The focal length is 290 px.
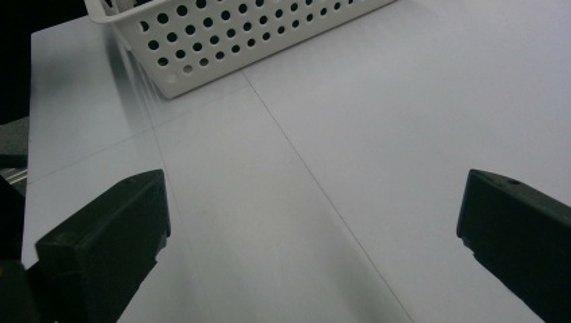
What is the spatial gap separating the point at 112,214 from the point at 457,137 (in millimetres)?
209

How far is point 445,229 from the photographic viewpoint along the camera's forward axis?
0.167m

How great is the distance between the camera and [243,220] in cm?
18.9

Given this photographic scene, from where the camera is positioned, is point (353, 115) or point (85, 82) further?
point (85, 82)

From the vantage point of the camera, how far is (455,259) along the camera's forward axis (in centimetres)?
15.7

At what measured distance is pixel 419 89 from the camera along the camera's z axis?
0.230 meters

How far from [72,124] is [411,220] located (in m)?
0.294

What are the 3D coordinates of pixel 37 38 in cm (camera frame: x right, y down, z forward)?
(-31.0, -15.5, 36.4)

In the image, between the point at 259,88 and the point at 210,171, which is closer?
the point at 210,171

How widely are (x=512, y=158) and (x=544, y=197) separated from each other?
0.462 ft

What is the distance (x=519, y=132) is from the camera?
195mm

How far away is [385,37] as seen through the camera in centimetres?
27.2

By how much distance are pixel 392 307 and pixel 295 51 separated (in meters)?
0.225

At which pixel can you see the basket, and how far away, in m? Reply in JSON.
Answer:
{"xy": [222, 41], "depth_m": 0.240}

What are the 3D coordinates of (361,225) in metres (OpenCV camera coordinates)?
(0.046, 0.038, 0.176)

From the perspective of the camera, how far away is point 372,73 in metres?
0.248

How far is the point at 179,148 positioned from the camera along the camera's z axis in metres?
0.231

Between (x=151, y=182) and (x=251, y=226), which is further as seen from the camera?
(x=251, y=226)
